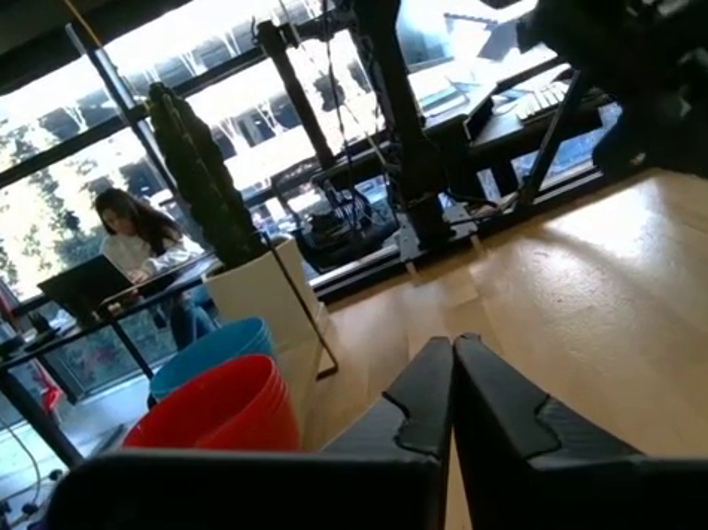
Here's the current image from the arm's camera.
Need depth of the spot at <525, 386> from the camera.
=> 7.4 centimeters
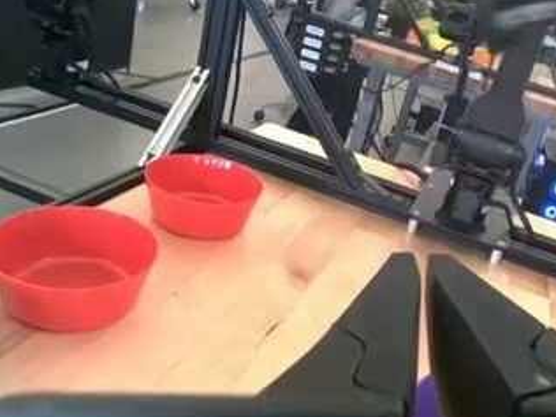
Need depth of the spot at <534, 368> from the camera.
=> 6.1 centimeters
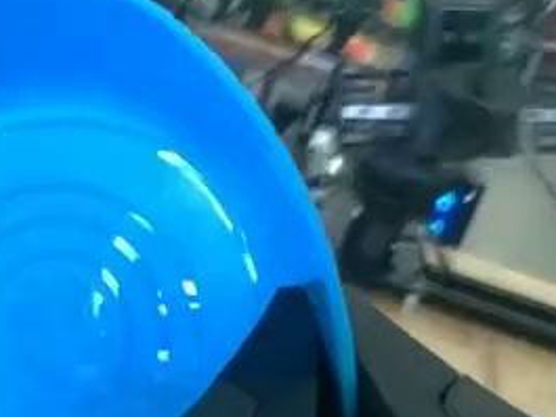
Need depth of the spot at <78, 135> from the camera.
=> 12.6 centimeters
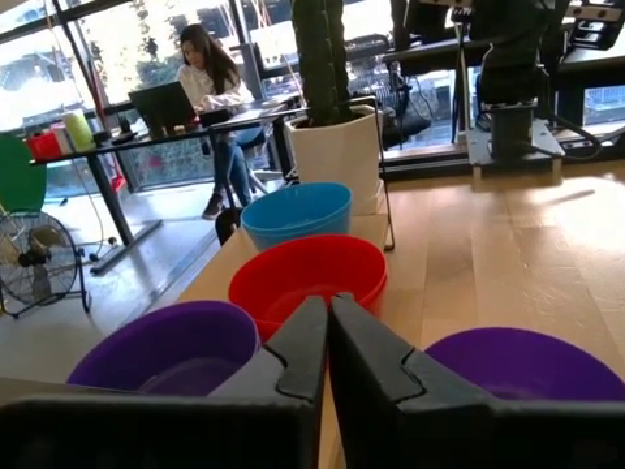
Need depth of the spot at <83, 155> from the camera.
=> 232.3 centimeters
